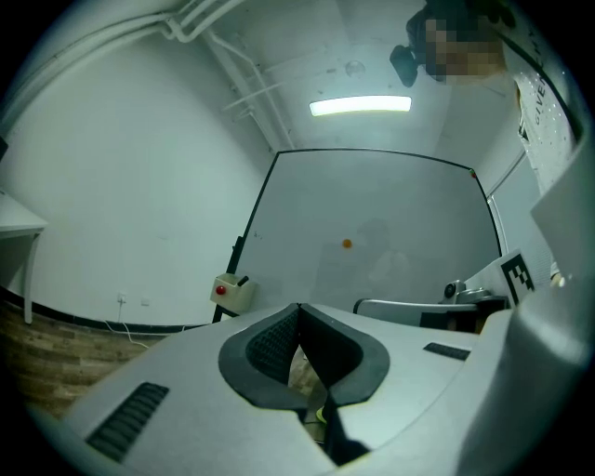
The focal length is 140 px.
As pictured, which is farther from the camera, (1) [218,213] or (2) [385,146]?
(2) [385,146]

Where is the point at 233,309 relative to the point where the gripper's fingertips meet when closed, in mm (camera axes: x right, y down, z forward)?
(-225, 190, 309)

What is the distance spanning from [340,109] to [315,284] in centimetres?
197.9

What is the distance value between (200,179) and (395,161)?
6.658 feet

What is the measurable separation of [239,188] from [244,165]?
0.434 metres

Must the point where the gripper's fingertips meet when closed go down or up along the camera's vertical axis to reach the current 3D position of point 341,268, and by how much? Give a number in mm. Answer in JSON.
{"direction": "down", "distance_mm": 58}

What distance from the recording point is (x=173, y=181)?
4.010 feet

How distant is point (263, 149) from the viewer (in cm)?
253.2

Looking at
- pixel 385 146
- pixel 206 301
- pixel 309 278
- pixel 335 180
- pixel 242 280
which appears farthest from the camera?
pixel 385 146

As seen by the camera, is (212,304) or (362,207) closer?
(362,207)

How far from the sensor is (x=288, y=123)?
2.230 meters

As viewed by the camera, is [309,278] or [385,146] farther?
[385,146]

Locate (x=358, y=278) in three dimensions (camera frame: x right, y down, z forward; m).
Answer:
(0.209, 0.144, 0.453)

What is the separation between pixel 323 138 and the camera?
2380 mm

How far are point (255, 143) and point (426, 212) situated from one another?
2796 millimetres

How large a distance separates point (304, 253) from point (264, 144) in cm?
288.2

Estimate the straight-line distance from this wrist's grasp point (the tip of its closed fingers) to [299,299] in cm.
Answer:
40.3

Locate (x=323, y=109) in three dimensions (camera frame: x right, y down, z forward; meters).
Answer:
(0.320, -1.583, 1.364)

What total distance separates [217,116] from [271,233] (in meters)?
2.185

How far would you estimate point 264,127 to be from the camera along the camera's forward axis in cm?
202.5

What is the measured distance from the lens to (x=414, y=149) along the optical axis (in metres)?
1.964

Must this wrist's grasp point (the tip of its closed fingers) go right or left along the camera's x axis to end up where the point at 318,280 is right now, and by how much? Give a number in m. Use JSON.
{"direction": "right", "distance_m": 0.065}

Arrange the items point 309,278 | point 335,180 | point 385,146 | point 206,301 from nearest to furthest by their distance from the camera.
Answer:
point 309,278, point 335,180, point 206,301, point 385,146

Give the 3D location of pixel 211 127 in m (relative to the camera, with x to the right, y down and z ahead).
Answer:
(-1.191, -1.509, 1.460)

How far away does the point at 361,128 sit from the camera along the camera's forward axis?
2.013 m

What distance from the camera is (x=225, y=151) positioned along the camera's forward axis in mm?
1771

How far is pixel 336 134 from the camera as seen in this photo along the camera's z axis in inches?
88.41
